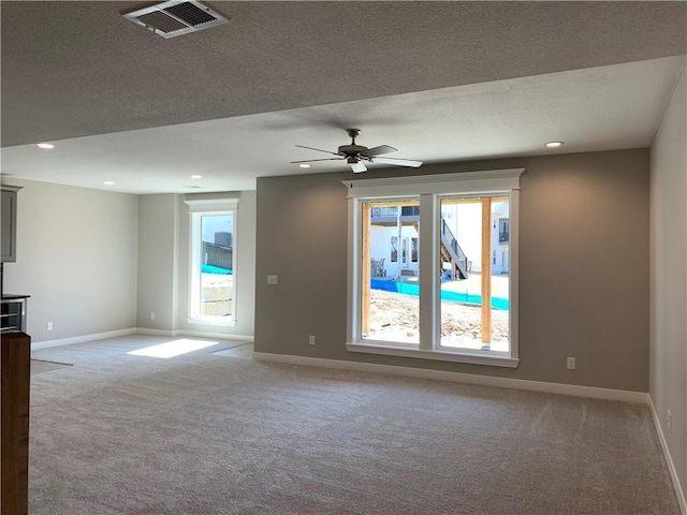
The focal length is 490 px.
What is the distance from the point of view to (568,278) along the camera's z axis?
199 inches

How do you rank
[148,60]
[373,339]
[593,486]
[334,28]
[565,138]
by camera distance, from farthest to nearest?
[373,339], [565,138], [593,486], [148,60], [334,28]

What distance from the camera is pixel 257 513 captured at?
265 cm

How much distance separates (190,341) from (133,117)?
5320 mm

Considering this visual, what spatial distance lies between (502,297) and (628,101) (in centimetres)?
267

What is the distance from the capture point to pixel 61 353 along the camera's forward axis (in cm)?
691

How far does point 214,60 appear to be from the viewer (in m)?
2.24

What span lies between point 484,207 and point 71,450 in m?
4.58

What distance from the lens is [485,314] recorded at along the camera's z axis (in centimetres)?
562

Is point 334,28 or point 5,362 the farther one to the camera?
point 334,28

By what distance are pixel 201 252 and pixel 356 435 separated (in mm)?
5605

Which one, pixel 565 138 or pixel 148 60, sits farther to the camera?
pixel 565 138

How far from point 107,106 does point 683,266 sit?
3499 millimetres

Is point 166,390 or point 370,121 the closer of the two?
point 370,121

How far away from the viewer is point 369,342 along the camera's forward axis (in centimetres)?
608

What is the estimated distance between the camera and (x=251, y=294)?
8008 millimetres

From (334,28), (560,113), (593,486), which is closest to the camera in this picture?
(334,28)

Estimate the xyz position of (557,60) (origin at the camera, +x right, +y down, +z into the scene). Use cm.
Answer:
(94, -86, 215)

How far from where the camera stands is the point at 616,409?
4.53 metres

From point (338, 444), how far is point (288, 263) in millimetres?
3256

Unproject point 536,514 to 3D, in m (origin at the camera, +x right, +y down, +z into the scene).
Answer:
(1.05, 1.40, 2.67)

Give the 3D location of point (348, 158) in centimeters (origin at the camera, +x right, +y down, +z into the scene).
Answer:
(4, -86, 425)

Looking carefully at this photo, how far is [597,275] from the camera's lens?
4934 mm
